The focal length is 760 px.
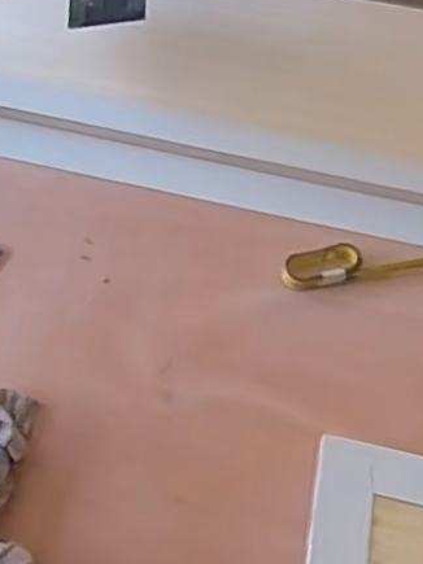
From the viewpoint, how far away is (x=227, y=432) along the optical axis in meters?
0.703

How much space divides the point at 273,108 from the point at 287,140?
0.053 metres

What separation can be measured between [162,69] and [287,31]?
189 mm

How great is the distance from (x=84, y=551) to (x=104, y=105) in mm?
571

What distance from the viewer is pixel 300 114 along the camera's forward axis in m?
1.093

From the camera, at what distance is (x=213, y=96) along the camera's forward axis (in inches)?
41.19

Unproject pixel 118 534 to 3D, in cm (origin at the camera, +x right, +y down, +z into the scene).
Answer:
(-7.8, 20.9, 65.4)

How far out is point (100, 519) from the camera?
0.658 m

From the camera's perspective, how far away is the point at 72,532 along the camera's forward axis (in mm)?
649

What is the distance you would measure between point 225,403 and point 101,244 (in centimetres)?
21.2

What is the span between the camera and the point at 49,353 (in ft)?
2.395

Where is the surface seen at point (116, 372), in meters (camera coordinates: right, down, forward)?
(-0.091, 0.085, 0.727)

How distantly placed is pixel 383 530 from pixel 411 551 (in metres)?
0.026

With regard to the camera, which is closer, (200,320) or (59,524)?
(59,524)

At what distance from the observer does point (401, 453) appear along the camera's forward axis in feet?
2.228

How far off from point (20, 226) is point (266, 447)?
338 mm

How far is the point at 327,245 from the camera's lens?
31.54 inches

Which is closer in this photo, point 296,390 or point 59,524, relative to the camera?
point 59,524

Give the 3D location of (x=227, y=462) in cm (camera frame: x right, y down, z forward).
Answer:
(1.3, 15.7, 68.9)

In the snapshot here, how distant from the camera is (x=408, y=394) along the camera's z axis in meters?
0.718
